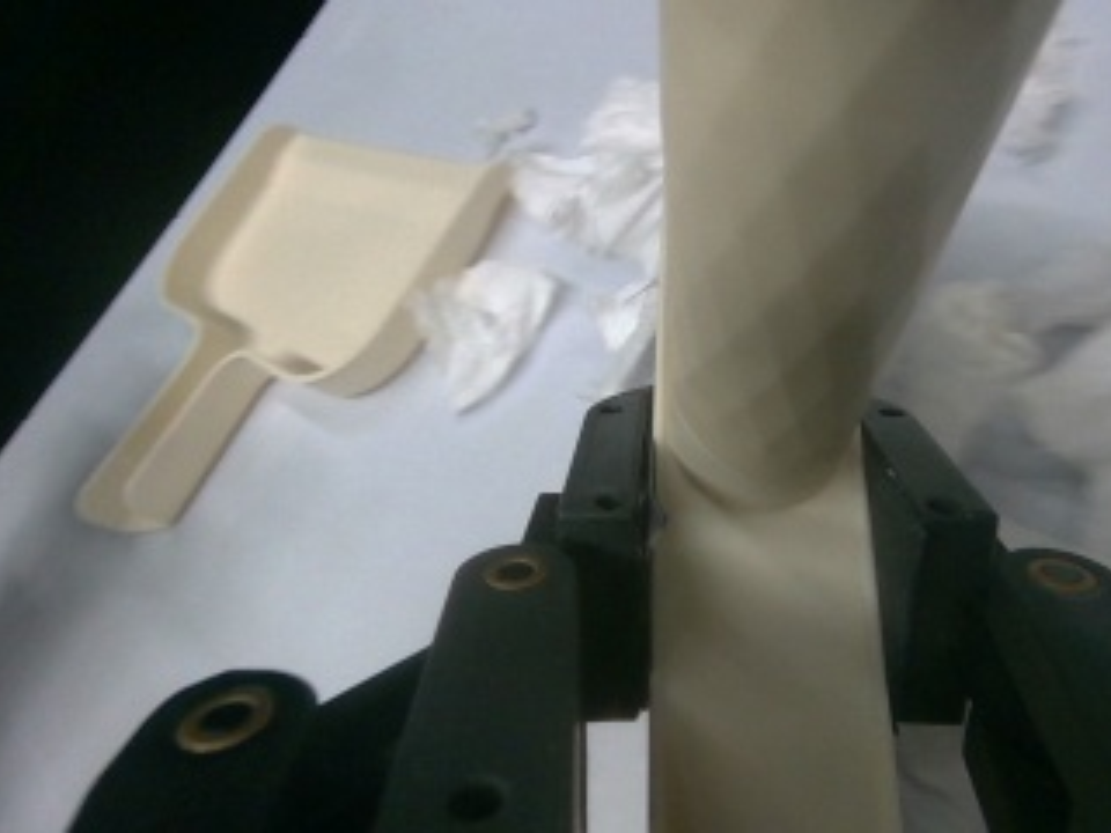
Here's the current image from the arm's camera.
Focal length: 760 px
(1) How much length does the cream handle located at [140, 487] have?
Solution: 80 mm
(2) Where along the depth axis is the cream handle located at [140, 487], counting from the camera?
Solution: 270 mm
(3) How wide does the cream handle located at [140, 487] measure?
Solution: 32 mm
